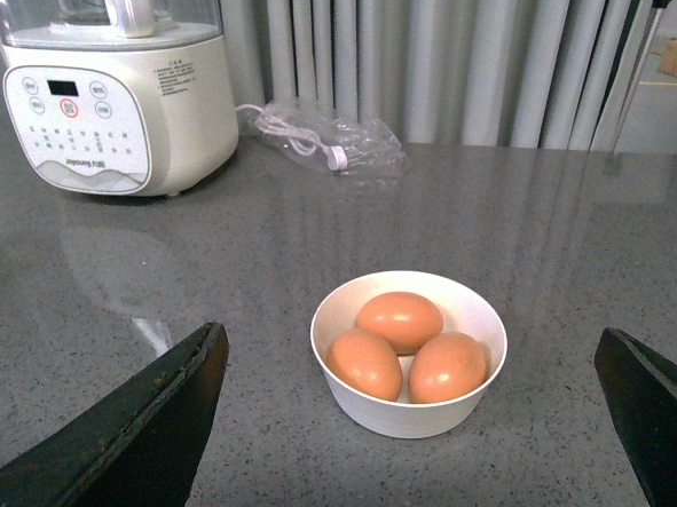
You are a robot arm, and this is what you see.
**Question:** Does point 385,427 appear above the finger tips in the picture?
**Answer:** No.

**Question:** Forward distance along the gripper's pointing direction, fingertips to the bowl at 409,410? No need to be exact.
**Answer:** Approx. 8 centimeters.

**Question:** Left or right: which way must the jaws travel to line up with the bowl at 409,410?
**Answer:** Right.

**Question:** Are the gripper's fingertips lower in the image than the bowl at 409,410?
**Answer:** No.

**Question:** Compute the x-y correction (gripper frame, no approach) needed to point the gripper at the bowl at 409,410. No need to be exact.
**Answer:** 1 centimeter right and 13 centimeters down.

